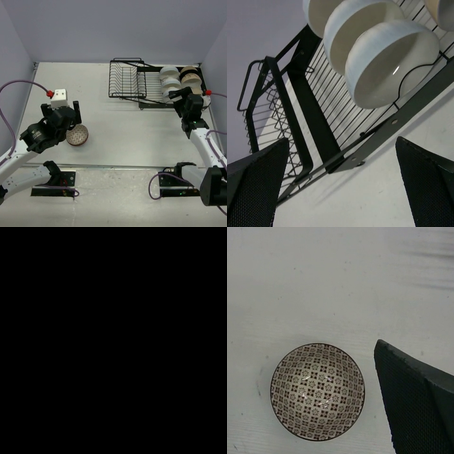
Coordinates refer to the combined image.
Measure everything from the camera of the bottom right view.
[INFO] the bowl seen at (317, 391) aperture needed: 116 mm.
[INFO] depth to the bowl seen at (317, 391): 356 mm.
